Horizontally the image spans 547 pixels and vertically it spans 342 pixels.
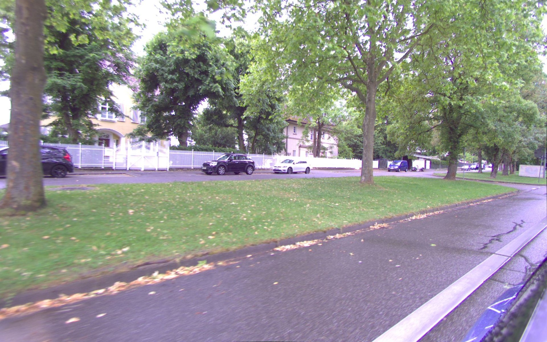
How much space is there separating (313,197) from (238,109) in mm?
19124

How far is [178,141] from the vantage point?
82.8ft

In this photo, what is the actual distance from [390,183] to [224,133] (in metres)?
28.0

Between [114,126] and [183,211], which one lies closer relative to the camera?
[183,211]

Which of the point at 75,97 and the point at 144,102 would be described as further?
the point at 144,102

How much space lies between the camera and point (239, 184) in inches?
460

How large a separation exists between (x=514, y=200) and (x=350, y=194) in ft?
30.9

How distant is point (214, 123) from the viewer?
29.3 m

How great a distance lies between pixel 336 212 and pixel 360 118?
1388cm

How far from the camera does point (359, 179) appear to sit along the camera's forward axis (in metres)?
17.3

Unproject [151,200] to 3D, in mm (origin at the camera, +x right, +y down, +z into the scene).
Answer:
(-3128, 828, 7454)

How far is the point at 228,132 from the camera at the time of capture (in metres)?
40.0

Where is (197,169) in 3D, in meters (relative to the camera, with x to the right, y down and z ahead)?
(-6.22, 0.17, 24.31)

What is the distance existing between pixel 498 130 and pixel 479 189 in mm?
5907

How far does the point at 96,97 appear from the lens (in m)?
22.7

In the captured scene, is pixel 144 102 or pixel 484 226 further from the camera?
pixel 144 102

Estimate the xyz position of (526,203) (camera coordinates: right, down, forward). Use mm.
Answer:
(11416, 1553, 12578)

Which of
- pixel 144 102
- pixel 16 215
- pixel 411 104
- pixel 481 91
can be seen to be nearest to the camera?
pixel 16 215

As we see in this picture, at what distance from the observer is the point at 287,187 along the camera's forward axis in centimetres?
1209

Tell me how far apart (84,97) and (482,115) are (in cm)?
2704

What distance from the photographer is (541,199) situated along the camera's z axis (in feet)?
46.7

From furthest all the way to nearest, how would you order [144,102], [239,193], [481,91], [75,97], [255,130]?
[255,130]
[144,102]
[75,97]
[481,91]
[239,193]

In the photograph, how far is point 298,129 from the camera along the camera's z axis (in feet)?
148
